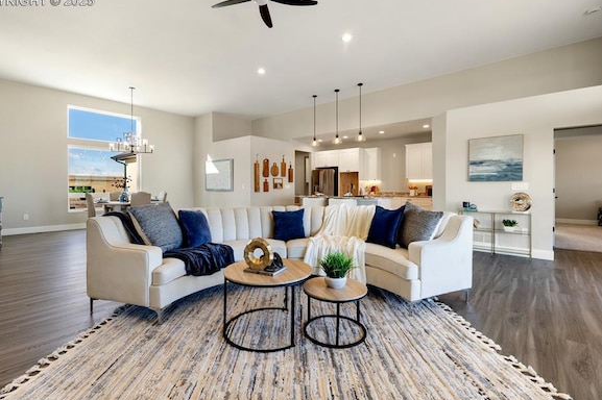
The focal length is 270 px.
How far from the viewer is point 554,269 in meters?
3.99

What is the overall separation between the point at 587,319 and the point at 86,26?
6733mm

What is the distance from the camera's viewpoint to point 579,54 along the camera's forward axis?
14.0 feet

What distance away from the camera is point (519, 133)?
4648 mm

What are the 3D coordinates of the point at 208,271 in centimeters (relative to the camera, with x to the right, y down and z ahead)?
(-93, 71, 277)

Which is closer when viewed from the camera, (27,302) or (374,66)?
(27,302)

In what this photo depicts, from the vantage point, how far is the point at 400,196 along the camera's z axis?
8.04 metres

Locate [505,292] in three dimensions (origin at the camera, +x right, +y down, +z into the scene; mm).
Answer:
(2324, 1046, 3147)

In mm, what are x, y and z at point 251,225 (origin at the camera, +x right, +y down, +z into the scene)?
(-675, 349, 3783)

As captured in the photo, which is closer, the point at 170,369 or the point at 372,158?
the point at 170,369

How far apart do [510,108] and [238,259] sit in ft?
16.8

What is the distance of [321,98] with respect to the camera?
6.90 m

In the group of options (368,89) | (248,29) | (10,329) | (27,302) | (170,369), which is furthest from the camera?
(368,89)

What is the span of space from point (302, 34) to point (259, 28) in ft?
2.07

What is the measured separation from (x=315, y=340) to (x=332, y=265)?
57cm

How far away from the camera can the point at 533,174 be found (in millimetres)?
4597

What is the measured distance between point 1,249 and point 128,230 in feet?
13.9

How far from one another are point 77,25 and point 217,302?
4264mm

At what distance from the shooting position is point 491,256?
4741 millimetres

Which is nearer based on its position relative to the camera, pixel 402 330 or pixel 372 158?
pixel 402 330

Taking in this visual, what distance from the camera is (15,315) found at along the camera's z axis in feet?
8.33

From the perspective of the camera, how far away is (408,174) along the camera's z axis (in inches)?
307

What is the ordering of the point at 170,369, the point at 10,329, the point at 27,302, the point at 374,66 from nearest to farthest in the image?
the point at 170,369 < the point at 10,329 < the point at 27,302 < the point at 374,66
